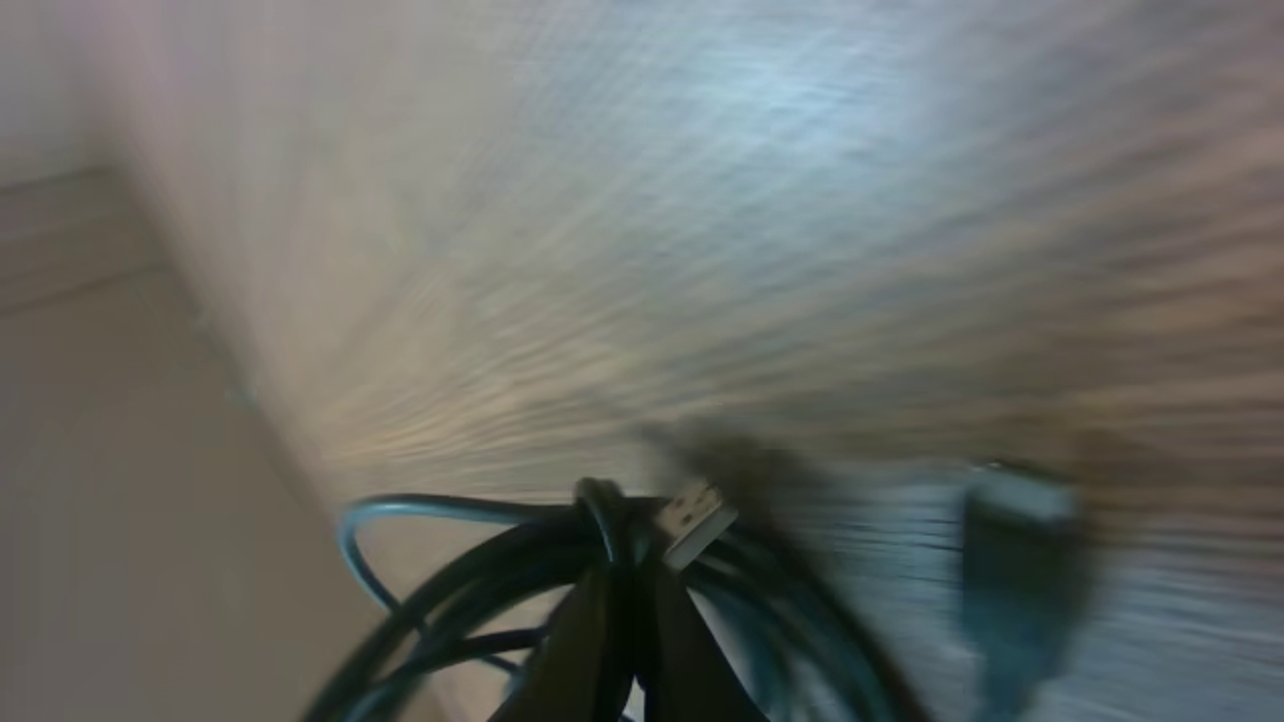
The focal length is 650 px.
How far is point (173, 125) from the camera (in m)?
0.32
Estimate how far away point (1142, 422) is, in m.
0.06
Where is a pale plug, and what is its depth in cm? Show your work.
Pixel: (691, 516)
Endpoints: (668, 543), (719, 492)
Size in pixels = √((719 - 668)² + (543 - 492)²) = 72 px
Actual size ≈ 1.2 cm
Distance from the camera = focal length · actual size / size in pixels = 650 · 1.2 / 72 = 10.8 cm
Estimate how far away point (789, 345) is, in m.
0.09
